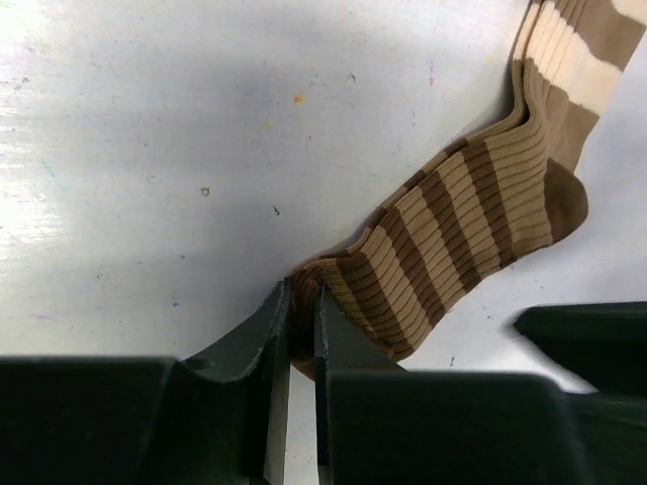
How much farther off is the brown striped sock @ (455, 232) than pixel (645, 337)? Reply in plain English.

Looks like 2in.

How much farther off is pixel (507, 143) than pixel (91, 240)? Reply in plain English.

Looks like 2in.

Please compare pixel (363, 16) and pixel (90, 73) and say which is nearer to the camera. Reply in plain English.

pixel (90, 73)

Tell me if pixel (28, 348) is beyond 2in from the camera. (yes/no)

yes

What's the range from the camera to pixel (117, 106)? Reply in plain English.

The depth is 4in.

